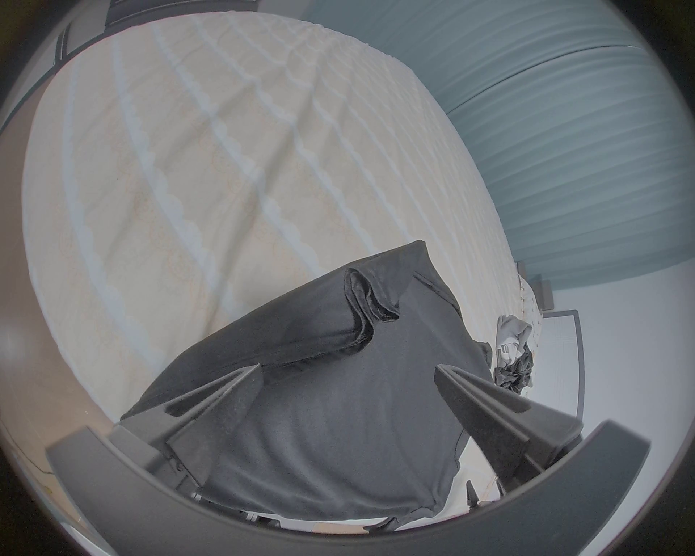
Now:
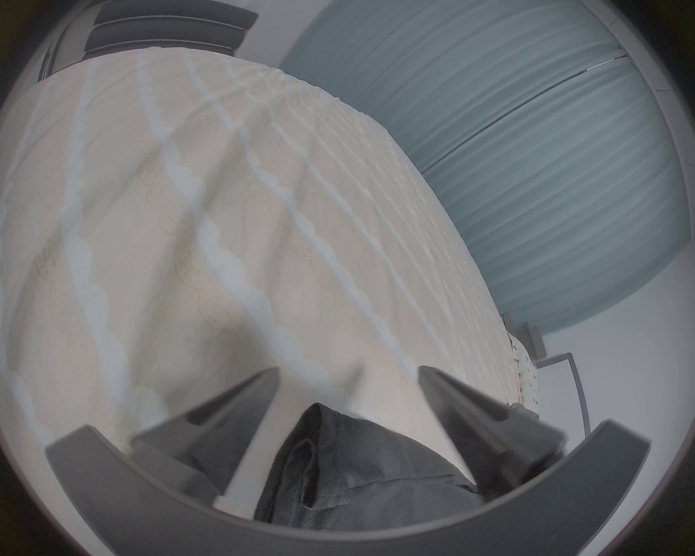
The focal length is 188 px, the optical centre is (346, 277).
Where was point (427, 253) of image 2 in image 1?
[431, 154]
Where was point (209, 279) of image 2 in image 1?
[318, 113]
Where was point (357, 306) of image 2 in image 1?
[378, 147]
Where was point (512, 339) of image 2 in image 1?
[521, 280]
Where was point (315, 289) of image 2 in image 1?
[358, 132]
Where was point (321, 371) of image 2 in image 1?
[360, 157]
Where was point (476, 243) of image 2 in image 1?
[496, 185]
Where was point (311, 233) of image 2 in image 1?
[355, 114]
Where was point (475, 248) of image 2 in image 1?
[495, 190]
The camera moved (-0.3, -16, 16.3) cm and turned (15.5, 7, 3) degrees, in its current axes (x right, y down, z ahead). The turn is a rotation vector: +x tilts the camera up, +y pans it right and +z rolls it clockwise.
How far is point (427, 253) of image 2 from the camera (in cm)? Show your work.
Match in image 1: (431, 154)
Lens distortion: too large to triangulate
Depth ~ 34.0 cm
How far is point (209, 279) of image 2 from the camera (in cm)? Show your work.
Match in image 1: (318, 113)
Lens distortion: too large to triangulate
Depth ~ 8.7 cm
